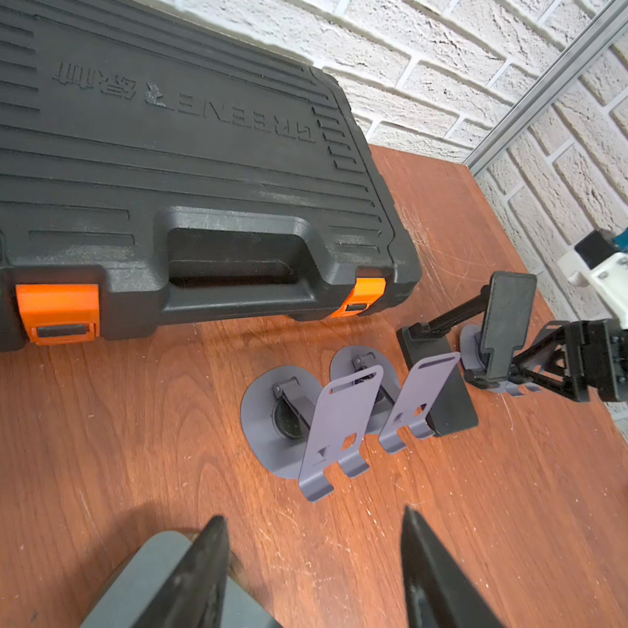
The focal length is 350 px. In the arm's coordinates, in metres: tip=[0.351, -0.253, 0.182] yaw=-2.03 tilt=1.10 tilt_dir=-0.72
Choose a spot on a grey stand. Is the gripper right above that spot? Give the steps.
Grey stand: at (351, 358)
Where the gripper would land: (195, 546)
Offset right in the picture ≈ 0.120 m
Offset up in the picture ≈ 0.150 m
Picture right, in the arm's axes = (cos(yaw), sin(yaw)) = (cos(-2.03), sin(-2.03)) = (-0.443, -0.896)
Picture up, in the arm's axes = (-sin(yaw), cos(yaw)) = (0.896, -0.443)
Move = offset right × picture right + offset up × picture up = 0.120 × (-0.443, -0.896) + 0.150 × (0.896, -0.443) = (0.081, -0.174) m
Target = tip + move = (0.351, -0.253) + (0.081, -0.174) = (0.432, -0.427) m
Distance to move = √(0.081² + (-0.174)²) = 0.192 m
Lined up (within 0.02 m)? 0.192 ≥ 0.02, so no
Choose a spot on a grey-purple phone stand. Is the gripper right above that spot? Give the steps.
Grey-purple phone stand: at (296, 433)
Where the gripper would land: (195, 546)
Offset right in the picture ≈ 0.065 m
Offset up in the picture ≈ 0.074 m
Picture right, in the arm's axes = (cos(yaw), sin(yaw)) = (cos(-2.03), sin(-2.03)) = (-0.443, -0.896)
Picture up, in the arm's axes = (-sin(yaw), cos(yaw)) = (0.896, -0.443)
Move = offset right × picture right + offset up × picture up = 0.065 × (-0.443, -0.896) + 0.074 × (0.896, -0.443) = (0.038, -0.091) m
Target = tip + move = (0.351, -0.253) + (0.038, -0.091) = (0.389, -0.344) m
Distance to move = √(0.038² + (-0.091)²) = 0.099 m
Lined up (within 0.02 m)? 0.099 ≥ 0.02, so no
